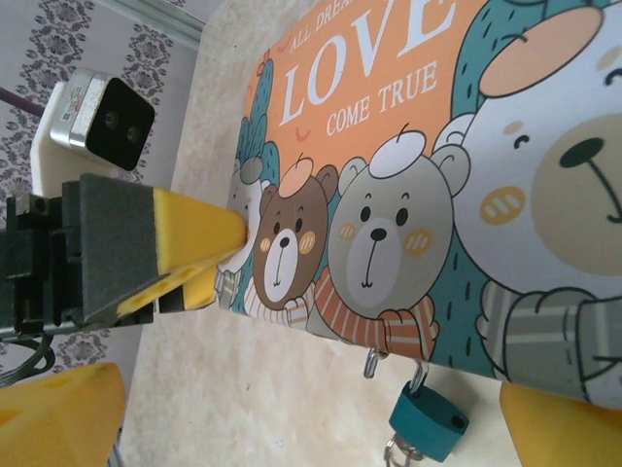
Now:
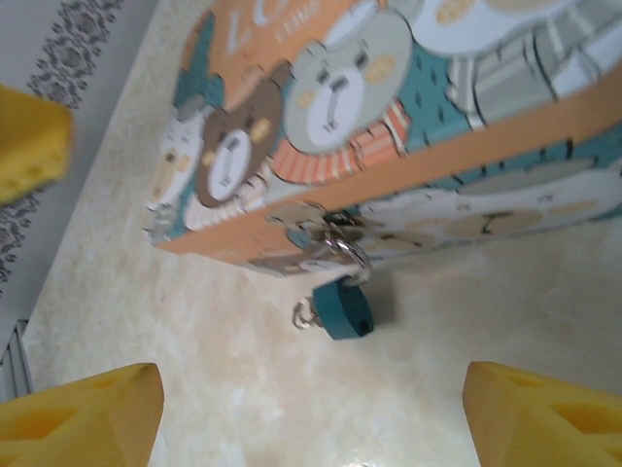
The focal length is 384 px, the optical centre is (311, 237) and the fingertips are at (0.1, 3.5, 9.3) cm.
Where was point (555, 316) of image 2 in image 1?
out of view
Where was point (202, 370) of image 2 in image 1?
[305, 459]
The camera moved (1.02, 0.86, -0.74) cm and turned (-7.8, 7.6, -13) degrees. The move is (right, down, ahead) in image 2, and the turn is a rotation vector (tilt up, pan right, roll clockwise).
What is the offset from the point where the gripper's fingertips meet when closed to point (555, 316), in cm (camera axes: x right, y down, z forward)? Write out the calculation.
In image 1: out of view, so can't triangulate
Estimated depth ≈ 11.7 cm
Right of the camera = (x - centre x) × depth / focal length = (555 - 311) × 11.7 / 384 = 7.4 cm
Down from the camera = (y - centre y) × depth / focal length = (316 - 237) × 11.7 / 384 = 2.4 cm
Offset = (right, down, depth) - fingertips = (7.4, 2.4, 11.7) - (0.1, 3.5, 9.3) = (7.3, -1.1, 2.4) cm
Would closing now pinch that exact spot? no
